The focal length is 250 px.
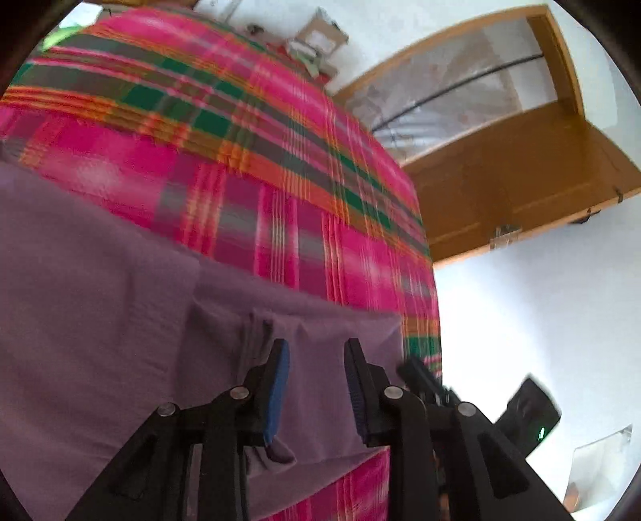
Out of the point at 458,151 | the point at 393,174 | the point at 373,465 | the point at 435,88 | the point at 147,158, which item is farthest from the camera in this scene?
the point at 458,151

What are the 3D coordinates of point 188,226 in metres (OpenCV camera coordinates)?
(-0.085, -0.036, 0.143)

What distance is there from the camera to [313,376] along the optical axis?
0.518 feet

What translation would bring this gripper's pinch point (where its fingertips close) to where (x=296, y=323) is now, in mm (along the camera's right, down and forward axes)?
(-14, -8, 29)

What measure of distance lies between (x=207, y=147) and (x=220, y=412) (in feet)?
0.626

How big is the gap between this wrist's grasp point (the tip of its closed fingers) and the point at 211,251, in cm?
9.1

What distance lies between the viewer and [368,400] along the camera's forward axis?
78mm

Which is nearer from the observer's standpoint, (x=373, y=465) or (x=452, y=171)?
(x=373, y=465)

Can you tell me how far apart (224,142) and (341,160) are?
0.629 ft

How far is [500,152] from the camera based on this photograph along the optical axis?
41.59 inches

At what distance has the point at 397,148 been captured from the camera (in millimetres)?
1652

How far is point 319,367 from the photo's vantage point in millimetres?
162

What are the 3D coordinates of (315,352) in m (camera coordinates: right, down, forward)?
(-0.002, 0.048, 0.164)

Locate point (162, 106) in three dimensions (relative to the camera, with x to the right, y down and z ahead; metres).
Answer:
(-0.132, -0.148, 0.137)

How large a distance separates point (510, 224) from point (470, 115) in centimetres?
101.6

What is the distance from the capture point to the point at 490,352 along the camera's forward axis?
1.068 metres

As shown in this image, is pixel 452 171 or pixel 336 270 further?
pixel 452 171

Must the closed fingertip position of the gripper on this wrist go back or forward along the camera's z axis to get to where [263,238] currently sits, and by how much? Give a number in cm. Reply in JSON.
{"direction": "forward", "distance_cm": 5.5}

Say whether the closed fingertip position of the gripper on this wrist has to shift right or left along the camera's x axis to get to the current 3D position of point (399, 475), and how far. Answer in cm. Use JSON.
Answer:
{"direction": "right", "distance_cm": 2.1}

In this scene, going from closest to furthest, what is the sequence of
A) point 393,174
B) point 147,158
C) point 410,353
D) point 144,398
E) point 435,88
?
point 144,398, point 147,158, point 410,353, point 393,174, point 435,88

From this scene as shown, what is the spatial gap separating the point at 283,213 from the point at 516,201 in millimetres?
1252

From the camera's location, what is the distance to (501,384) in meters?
0.973

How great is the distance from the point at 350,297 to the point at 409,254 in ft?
0.683

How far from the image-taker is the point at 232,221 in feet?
0.557

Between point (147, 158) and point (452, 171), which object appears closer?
point (147, 158)

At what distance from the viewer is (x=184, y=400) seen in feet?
0.332

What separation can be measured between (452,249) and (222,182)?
116.2 centimetres
